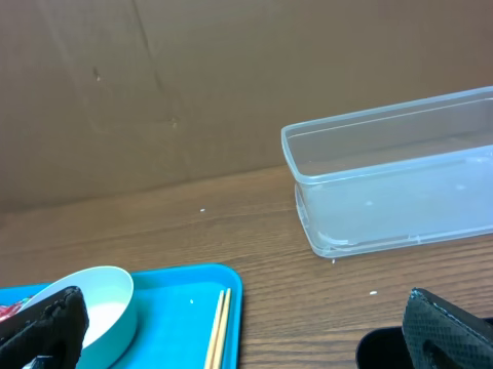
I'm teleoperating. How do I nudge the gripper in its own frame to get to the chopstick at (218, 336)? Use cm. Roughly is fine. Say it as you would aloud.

Left by two centimetres; down by eighteen centimetres; forward by fourteen centimetres.

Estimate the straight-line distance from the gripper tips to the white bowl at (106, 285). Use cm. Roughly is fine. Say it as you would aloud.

Thirty-two centimetres.

